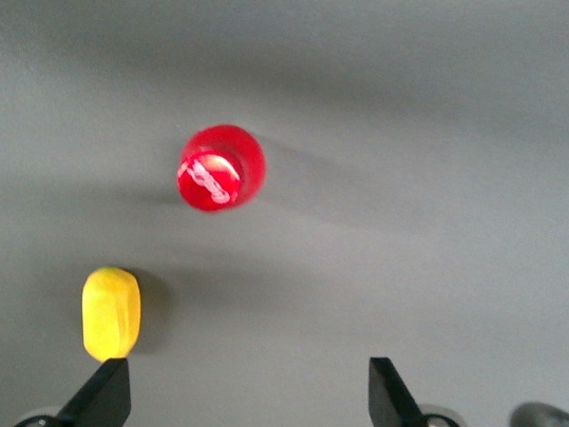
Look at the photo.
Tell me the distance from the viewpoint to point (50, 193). about 33.5 centimetres
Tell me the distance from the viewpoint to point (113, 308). about 31.4 centimetres
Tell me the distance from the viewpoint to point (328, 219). about 35.8 centimetres
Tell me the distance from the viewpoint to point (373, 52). about 33.7 centimetres
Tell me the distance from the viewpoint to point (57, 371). about 36.3 centimetres
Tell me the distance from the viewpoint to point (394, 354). about 38.7 centimetres
